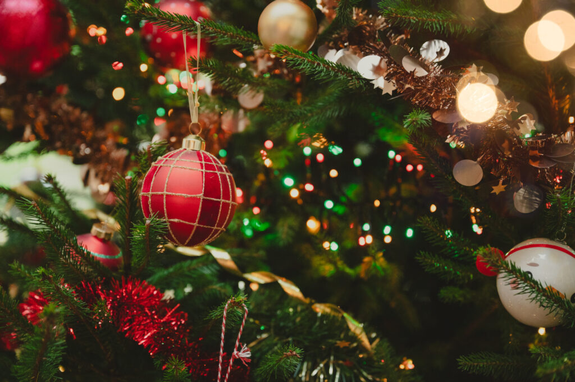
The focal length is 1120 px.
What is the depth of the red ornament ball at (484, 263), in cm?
99.0
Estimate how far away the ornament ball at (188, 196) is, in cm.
94.0
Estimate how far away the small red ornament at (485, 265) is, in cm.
99.0
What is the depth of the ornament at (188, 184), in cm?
94.0
